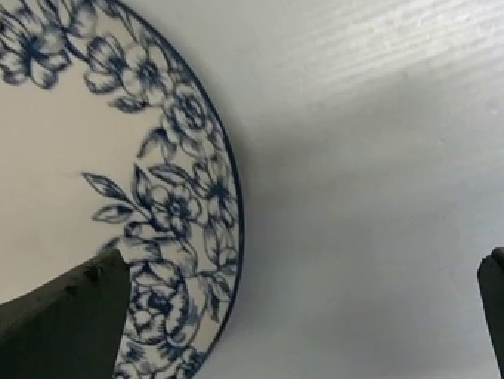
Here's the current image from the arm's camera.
Along the approach direction, how far must the gripper still advance to reach the blue-flowered plate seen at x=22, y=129?
Options: 185 millimetres | 315 millimetres | 109 millimetres
=> 109 millimetres
Left or right: where is the blue-flowered plate relative to the jaws?
Options: left | right
=> left
